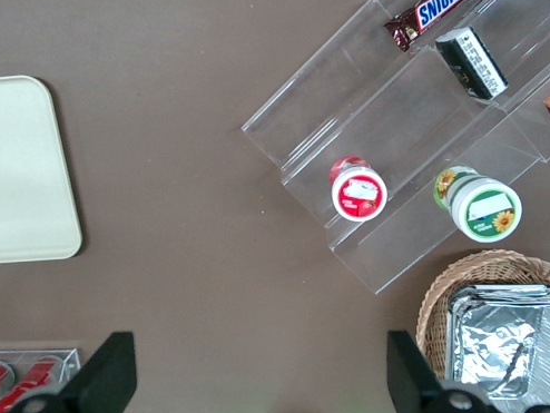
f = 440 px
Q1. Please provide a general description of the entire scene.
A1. The photo shows a brownish-grey surface holding a clear, stepped plastic stand with packaged items and two small lidded containers on it. A white tray with rounded corners lies at the left, and a woven basket at the right holds a foil-wrapped item. Two black gripper fingers are visible near the bottom, and a clear container with red items sits in the lower left corner.

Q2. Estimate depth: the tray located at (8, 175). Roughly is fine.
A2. roughly 25 inches

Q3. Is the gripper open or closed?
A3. The gripper is open.

